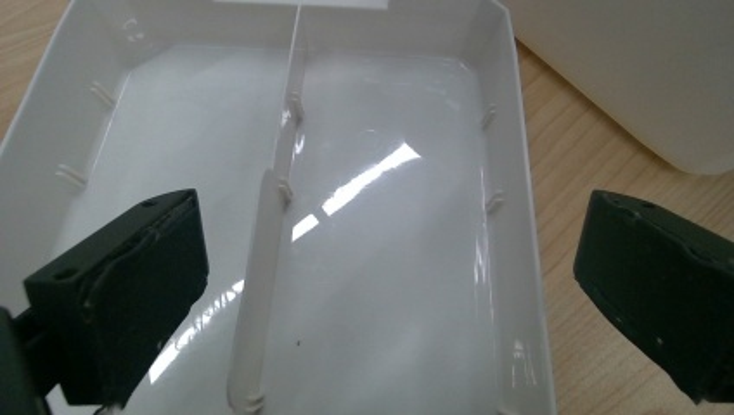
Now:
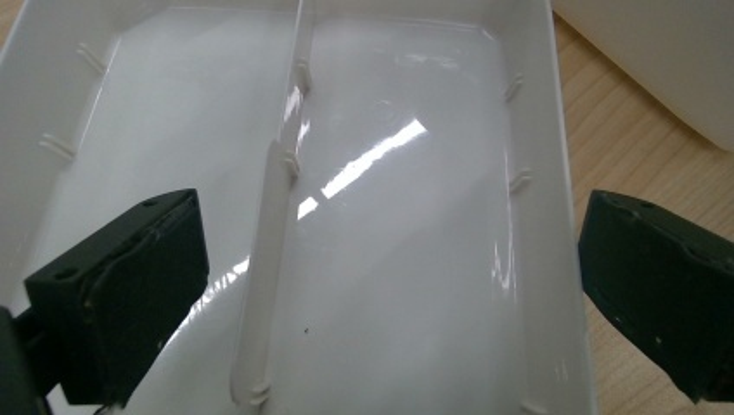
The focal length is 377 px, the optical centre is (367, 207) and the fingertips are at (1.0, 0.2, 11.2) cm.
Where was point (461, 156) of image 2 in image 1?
[442, 180]
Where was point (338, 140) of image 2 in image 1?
[328, 167]
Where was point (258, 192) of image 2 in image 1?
[254, 216]
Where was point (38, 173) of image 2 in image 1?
[54, 201]
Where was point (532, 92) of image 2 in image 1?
[503, 119]
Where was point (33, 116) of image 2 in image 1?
[51, 149]
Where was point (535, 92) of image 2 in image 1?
[505, 119]
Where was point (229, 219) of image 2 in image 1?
[228, 241]
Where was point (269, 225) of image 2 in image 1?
[262, 243]
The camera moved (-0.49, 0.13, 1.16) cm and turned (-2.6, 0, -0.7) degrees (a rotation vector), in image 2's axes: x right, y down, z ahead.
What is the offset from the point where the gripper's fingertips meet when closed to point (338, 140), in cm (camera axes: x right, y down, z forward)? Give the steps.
Same point in image 1: (328, 167)
Lens distortion: small
With the camera's turn undone = (328, 167) rotated by (2.6, 0, 0.7) degrees = (328, 149)
Disparity in x = 328 − 338 = -10 px
Pixels from centre = 328 − 367 = -39 px
Depth = (focal length × move right − pixels from centre × move ahead) ÷ disparity = (377 × (-0.49) − (-39) × 1.16) ÷ (-10) = (-184.73 − (-45.24)) ÷ (-10) = -139.49 ÷ (-10) = 13.9 cm
Right of the camera = (x − centre x) × depth ÷ focal length = (338 − 367) × 13.9 ÷ 377 = -1.1 cm
Down from the camera = (y − centre y) × depth ÷ focal length = (140 − 207) × 13.9 ÷ 377 = -2.5 cm
From the fingertips = (right, down, depth) − fingertips = (-1.1, -2.5, 13.9) − (1.0, 0.2, 11.2) = (-2.1, -2.7, 2.7) cm
Between the fingers? no
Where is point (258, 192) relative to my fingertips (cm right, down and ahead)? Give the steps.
Same point in image 1: (254, 216)
Lens distortion: small
With the camera's turn undone = (254, 216) rotated by (2.6, 0, 0.7) degrees = (254, 198)
Disparity in y = 198 − 192 = 6 px, too small to triangulate
Depth ≈ 13.6 cm
Right of the camera = (x − centre x) × depth ÷ focal length = (258 − 367) × 13.6 ÷ 377 = -3.9 cm
Down from the camera = (y − centre y) × depth ÷ focal length = (192 − 207) × 13.6 ÷ 377 = -0.5 cm
From the fingertips = (right, down, depth) − fingertips = (-3.9, -0.5, 13.6) − (1.0, 0.2, 11.2) = (-4.9, -0.7, 2.4) cm
Between the fingers? no
